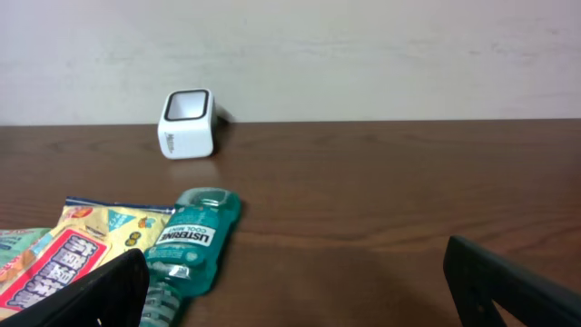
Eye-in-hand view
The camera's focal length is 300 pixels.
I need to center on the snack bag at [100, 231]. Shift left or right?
Left.

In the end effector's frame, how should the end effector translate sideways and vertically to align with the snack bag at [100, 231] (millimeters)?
Left: 197 mm, down: 121 mm.

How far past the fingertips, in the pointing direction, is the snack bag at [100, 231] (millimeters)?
174 mm.

